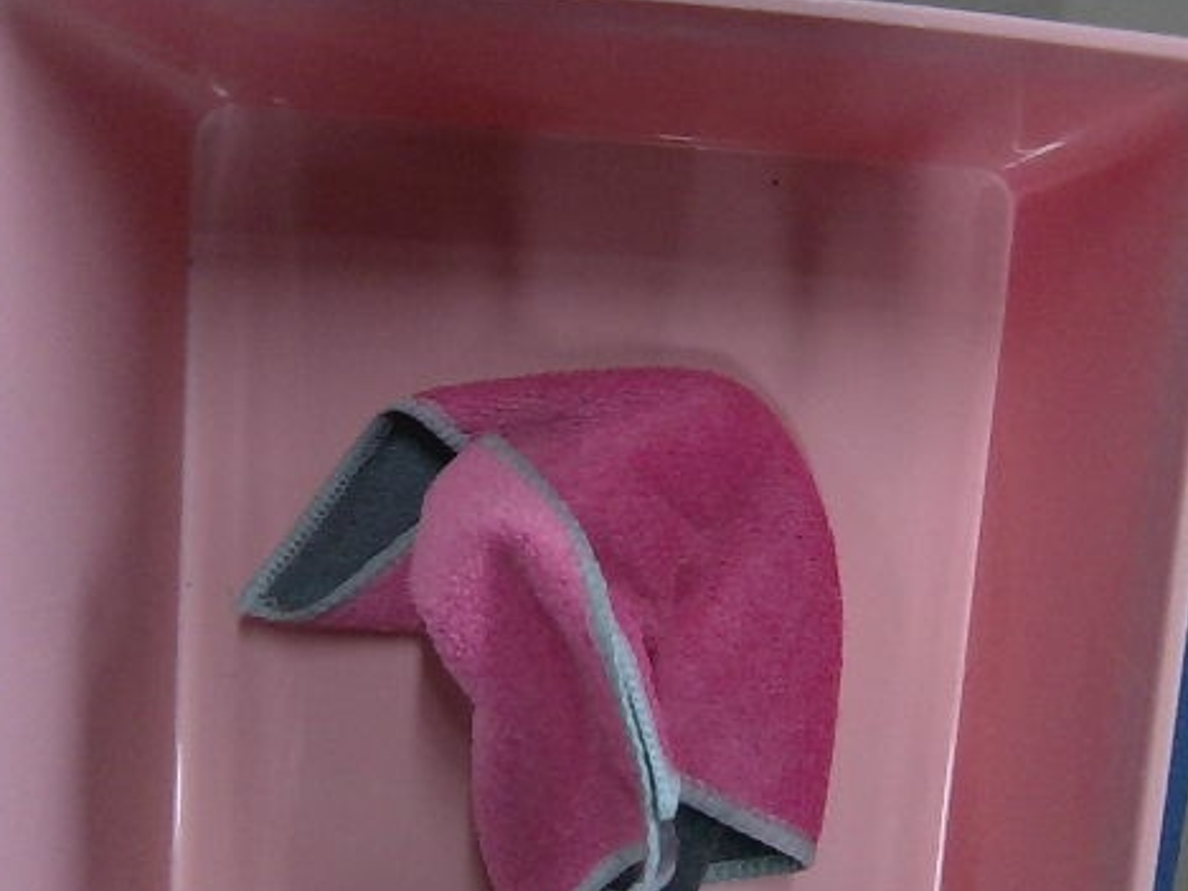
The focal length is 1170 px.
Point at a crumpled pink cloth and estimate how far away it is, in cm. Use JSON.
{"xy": [635, 653], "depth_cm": 25.9}
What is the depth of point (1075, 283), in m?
0.293
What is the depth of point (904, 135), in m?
0.302
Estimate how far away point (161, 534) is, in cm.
31.2
